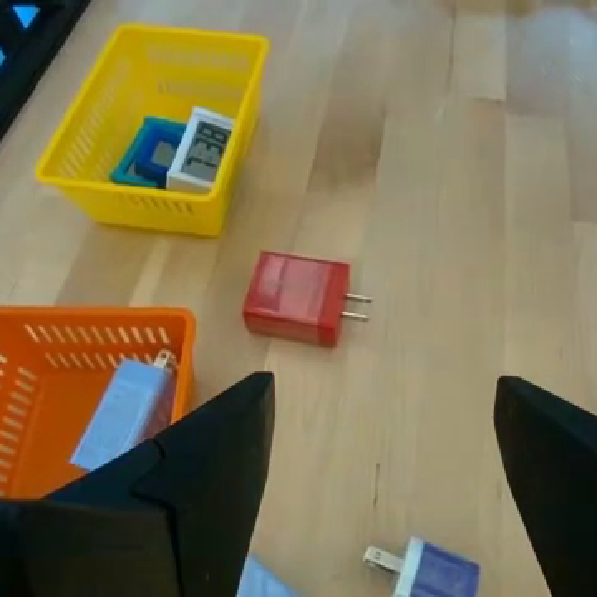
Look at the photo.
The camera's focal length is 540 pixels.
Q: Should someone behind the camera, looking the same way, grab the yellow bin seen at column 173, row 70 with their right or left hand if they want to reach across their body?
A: right
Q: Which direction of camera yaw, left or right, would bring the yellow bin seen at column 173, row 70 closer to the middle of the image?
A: left
